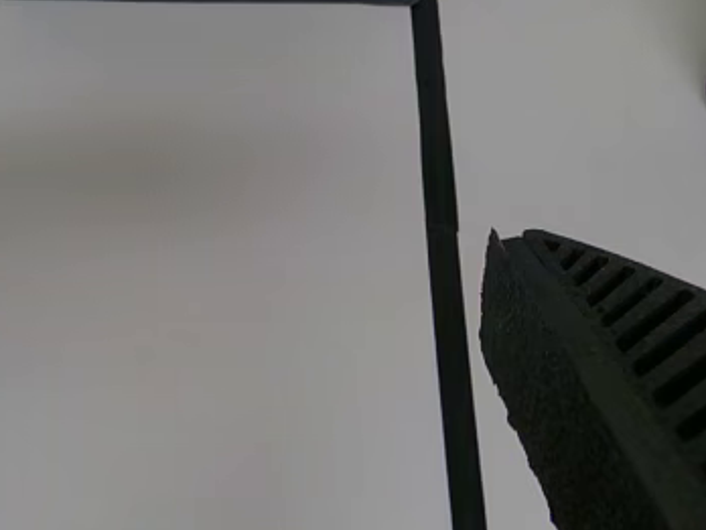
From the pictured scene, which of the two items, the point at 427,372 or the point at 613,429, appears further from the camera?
the point at 427,372

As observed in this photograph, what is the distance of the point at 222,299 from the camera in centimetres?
45.1

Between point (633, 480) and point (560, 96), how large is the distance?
1.572ft

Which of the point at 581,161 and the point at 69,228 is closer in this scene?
the point at 69,228

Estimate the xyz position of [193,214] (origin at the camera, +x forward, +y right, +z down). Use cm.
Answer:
(46.7, -9.5, -3.0)

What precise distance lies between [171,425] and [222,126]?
0.605 ft

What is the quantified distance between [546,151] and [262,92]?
0.18 metres

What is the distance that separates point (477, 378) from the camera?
45.1 centimetres

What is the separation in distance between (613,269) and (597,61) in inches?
18.62

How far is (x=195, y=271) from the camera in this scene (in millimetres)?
455

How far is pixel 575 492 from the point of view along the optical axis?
3.51 inches

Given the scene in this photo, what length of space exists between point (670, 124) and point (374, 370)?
0.25 m

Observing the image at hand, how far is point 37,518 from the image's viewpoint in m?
0.40

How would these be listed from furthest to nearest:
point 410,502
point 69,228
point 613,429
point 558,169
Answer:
1. point 558,169
2. point 69,228
3. point 410,502
4. point 613,429

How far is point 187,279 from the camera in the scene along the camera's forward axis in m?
0.45

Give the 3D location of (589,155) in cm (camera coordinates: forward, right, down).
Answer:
(51.1, 14.6, -6.9)

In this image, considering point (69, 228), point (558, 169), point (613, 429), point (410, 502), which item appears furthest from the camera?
point (558, 169)

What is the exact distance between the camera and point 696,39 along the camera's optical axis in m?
0.55

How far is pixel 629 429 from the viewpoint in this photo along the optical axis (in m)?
0.08

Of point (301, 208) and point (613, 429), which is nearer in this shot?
point (613, 429)

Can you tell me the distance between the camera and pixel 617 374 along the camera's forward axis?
0.09 meters

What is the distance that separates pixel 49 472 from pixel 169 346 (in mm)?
89

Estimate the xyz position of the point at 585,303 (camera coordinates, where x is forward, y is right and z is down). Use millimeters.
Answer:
(99, 27, 4)
